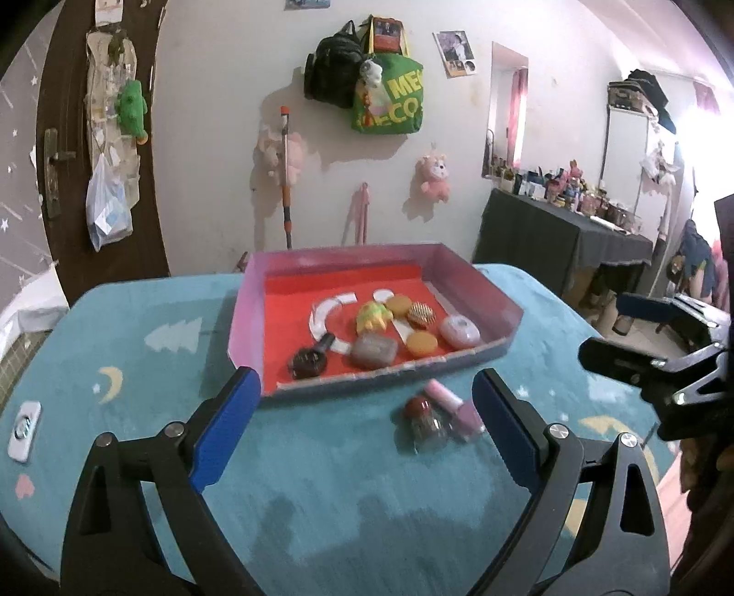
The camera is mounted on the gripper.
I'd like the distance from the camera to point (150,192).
101.7 centimetres

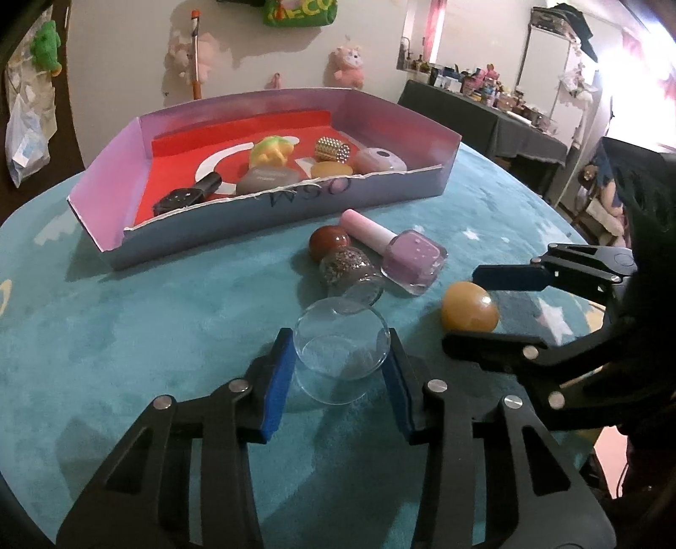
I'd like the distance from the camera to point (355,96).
32.7 centimetres

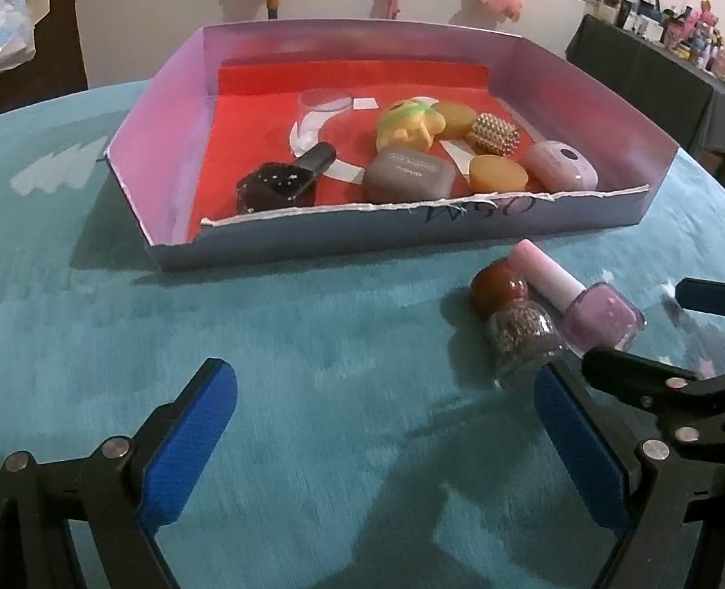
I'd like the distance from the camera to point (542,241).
21.3 centimetres

